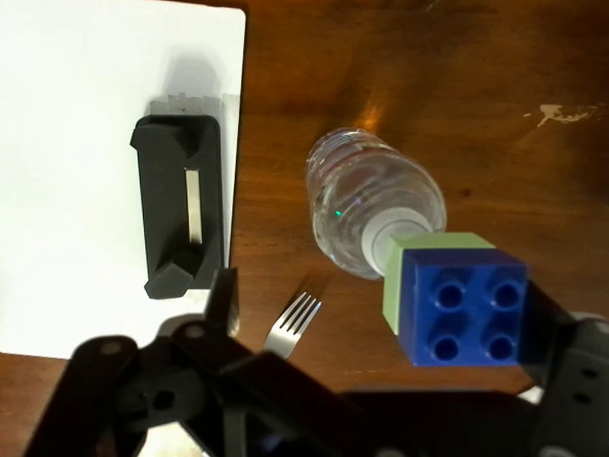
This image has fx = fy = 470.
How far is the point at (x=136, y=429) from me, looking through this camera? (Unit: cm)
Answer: 10.9 centimeters
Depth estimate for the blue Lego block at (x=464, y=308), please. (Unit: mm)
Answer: 134 millimeters
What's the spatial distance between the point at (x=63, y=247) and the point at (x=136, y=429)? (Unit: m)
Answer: 0.316 meters
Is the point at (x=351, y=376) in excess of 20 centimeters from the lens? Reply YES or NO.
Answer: YES
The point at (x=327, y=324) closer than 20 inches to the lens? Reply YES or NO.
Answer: YES
